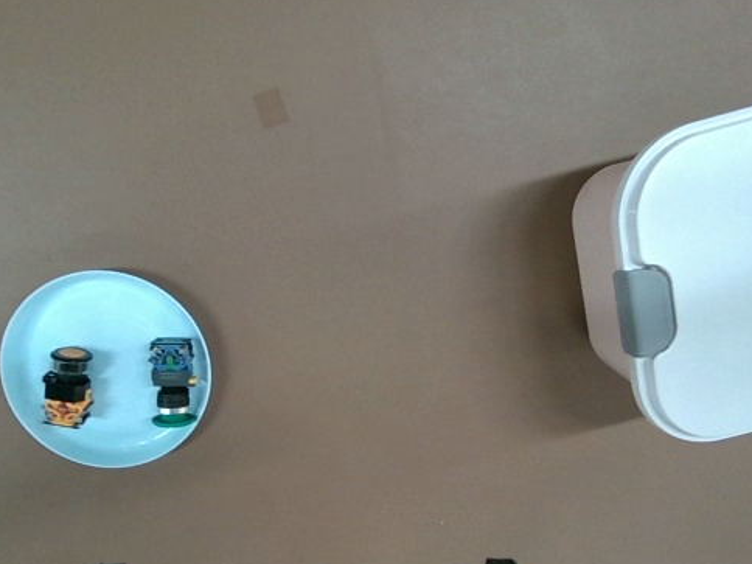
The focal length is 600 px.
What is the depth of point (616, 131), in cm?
54.8
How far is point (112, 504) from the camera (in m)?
0.59
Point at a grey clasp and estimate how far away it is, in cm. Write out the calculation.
Location: (647, 313)
Opposite edges: (640, 268), (651, 357)
Size in pixels = sqrt((651 - 640)^2 + (357 - 268)^2) = 90 px
True size ≈ 6.7 cm
Distance = focal length * true size / size in pixels = 600 * 6.7 / 90 = 44.7 cm
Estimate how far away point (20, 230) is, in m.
0.53
